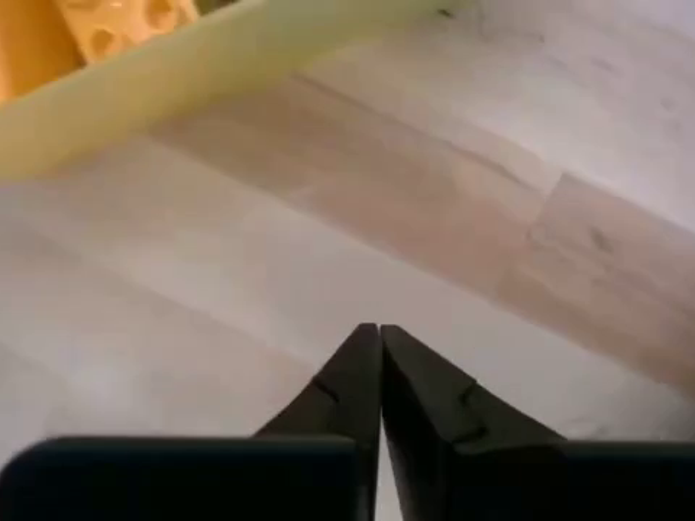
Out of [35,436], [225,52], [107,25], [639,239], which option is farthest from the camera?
[35,436]

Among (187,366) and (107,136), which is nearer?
(107,136)

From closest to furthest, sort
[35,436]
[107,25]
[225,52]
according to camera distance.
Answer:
[225,52], [107,25], [35,436]

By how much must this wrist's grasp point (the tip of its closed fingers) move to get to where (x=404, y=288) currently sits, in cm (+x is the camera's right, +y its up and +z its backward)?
(0.9, 1.1, -3.5)

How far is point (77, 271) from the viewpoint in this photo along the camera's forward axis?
15.0 cm

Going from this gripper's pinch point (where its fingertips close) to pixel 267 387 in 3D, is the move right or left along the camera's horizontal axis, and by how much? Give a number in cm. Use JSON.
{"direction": "left", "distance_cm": 3.4}

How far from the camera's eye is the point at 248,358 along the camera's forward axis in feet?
0.50

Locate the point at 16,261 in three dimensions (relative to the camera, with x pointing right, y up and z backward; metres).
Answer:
(-0.108, 0.000, -0.151)

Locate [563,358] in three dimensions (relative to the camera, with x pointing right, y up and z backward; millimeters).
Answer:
(66, -30, -145)

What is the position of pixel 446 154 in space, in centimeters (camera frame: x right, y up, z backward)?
(2.8, 3.0, -13.7)

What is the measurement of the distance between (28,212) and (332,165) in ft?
0.32

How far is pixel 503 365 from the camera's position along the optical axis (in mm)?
147

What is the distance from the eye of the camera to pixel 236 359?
0.15 meters

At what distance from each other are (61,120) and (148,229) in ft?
0.18

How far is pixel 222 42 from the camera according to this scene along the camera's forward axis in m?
0.08

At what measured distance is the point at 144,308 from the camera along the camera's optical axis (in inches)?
5.93

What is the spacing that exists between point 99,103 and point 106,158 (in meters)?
0.06

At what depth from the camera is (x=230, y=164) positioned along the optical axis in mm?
141

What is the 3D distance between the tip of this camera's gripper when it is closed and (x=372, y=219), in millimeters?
45

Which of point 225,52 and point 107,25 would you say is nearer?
point 225,52

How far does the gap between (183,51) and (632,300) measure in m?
0.14

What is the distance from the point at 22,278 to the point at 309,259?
95 mm

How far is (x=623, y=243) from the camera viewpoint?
0.14m

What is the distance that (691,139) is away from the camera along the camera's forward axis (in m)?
0.13

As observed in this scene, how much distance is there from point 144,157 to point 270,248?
0.05 metres

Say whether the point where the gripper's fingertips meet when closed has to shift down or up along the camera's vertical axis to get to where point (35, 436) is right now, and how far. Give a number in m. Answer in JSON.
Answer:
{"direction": "down", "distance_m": 0.043}
